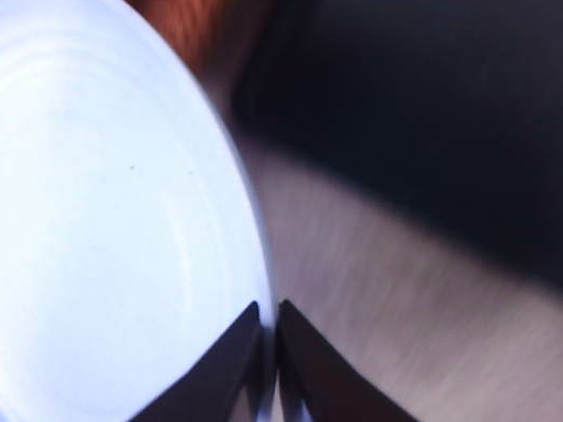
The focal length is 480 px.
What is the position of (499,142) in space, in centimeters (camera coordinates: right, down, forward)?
(10.4, -3.3, 23.3)

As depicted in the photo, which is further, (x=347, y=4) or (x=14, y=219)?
(x=347, y=4)

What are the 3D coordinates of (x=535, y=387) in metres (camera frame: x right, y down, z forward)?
(0.114, 0.079, 0.223)

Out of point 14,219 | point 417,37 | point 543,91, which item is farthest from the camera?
point 417,37

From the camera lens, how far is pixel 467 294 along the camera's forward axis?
23.7cm

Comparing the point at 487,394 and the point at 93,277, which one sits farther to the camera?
the point at 487,394

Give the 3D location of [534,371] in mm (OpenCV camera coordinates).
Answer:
(114, 72, 224)

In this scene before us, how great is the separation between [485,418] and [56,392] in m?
0.187

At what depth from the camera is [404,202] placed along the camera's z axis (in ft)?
0.814

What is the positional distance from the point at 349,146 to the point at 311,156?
22 mm

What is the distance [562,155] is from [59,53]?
8.33 inches

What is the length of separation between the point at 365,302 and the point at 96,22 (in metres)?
0.184

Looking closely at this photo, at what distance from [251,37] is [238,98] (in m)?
0.039

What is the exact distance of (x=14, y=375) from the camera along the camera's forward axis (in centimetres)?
18.5

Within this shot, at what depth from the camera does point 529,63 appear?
230 millimetres

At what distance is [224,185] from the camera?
5.44 inches

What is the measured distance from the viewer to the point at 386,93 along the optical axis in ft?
0.840

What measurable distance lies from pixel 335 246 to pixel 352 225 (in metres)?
0.014

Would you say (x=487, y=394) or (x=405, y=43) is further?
(x=405, y=43)

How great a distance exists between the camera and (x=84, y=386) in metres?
0.169

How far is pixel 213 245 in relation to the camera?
0.470 feet

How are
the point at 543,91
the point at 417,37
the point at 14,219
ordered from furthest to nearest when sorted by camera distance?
the point at 417,37, the point at 543,91, the point at 14,219

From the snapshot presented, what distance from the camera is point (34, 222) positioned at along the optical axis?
17.2 centimetres
